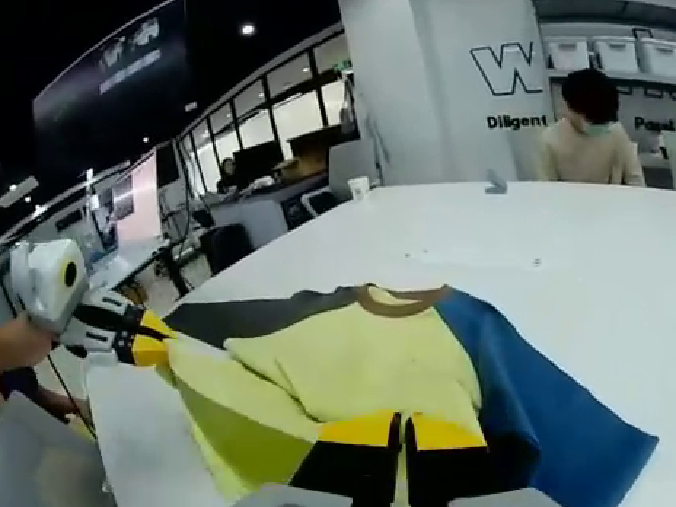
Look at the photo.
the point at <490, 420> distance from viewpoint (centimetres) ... 19
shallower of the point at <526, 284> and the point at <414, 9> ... point at <526, 284>
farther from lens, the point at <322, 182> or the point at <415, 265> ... point at <322, 182>
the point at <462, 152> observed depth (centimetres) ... 248
